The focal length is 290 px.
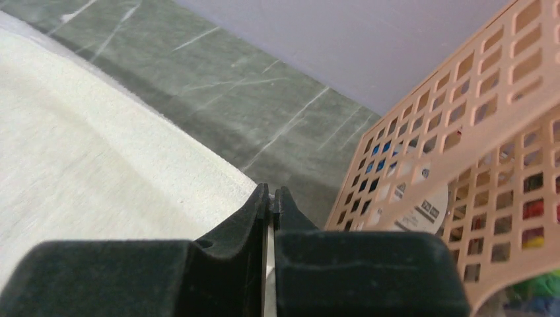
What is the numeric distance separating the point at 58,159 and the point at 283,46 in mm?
250

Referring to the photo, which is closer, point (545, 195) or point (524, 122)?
point (524, 122)

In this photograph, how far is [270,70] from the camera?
1.100 ft

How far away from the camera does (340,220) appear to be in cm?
25.8

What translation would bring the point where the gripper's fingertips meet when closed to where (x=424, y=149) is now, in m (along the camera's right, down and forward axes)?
(0.098, -0.024, 0.039)

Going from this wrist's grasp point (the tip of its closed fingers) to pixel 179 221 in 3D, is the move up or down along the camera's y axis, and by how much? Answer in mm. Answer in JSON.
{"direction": "down", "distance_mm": 36}

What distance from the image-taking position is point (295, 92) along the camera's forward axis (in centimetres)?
33.4

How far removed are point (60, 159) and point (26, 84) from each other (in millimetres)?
79

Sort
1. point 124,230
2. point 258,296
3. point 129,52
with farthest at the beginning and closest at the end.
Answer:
1. point 129,52
2. point 124,230
3. point 258,296

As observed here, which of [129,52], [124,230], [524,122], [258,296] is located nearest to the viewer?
[258,296]

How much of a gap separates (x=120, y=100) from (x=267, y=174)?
0.513 ft

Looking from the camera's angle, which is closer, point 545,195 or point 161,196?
point 545,195

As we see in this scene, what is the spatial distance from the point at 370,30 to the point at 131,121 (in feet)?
0.799

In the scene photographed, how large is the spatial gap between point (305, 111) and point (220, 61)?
11.1 centimetres

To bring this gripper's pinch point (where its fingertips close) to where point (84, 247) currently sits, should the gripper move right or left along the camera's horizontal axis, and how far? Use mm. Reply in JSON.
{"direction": "left", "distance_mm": 18}

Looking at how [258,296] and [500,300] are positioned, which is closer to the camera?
[258,296]

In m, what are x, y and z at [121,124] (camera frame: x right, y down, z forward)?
(-0.153, -0.030, 0.265)

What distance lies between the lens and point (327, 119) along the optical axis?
330 mm

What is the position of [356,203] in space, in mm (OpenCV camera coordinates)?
(61, 40, 248)

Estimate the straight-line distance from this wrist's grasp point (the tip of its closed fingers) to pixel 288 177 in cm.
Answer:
13.9

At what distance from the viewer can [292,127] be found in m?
0.313

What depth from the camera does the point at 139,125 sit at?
26.6cm

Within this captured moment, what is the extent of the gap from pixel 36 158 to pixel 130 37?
0.498 ft

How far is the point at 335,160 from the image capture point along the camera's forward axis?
31.0 centimetres

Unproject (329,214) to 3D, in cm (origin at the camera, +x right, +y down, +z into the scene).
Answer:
(4.4, 5.7, 28.4)

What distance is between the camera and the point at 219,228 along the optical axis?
3.48 inches

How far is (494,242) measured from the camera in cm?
19.5
